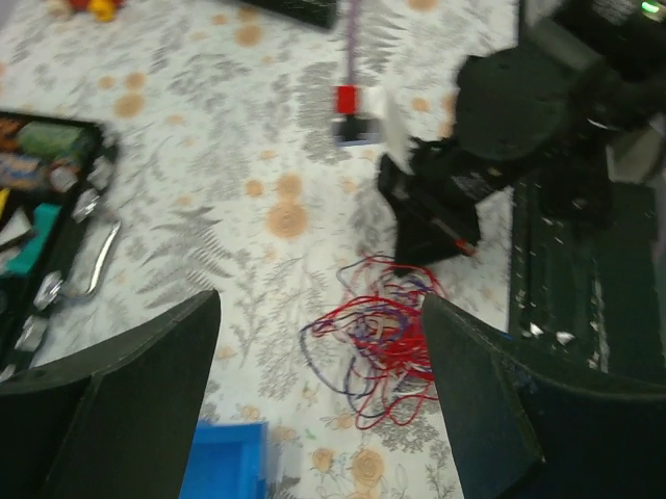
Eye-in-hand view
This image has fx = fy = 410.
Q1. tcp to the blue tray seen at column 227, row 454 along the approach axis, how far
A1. 11 mm

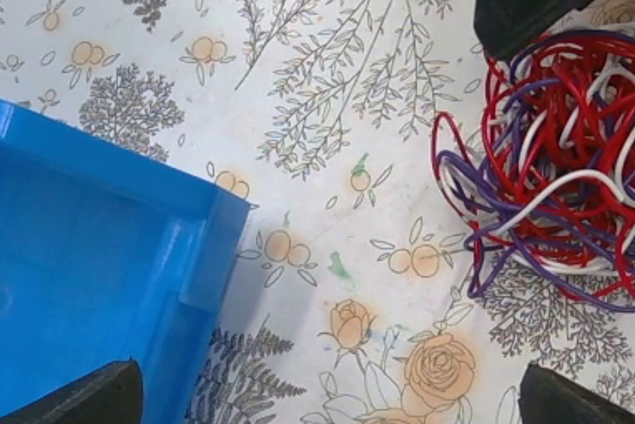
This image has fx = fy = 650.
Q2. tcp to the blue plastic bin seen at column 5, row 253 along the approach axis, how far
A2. 125 mm

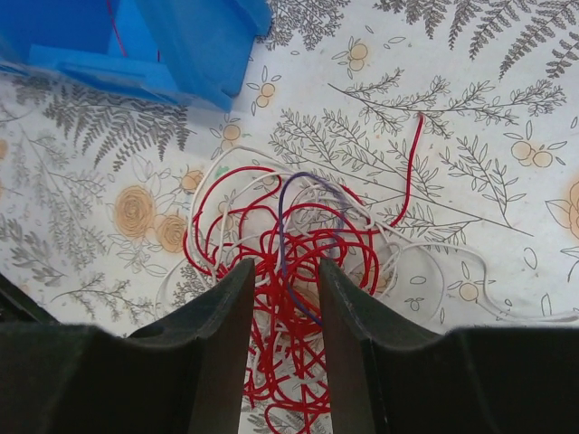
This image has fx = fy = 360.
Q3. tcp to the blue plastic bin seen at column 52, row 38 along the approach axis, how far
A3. 169 mm

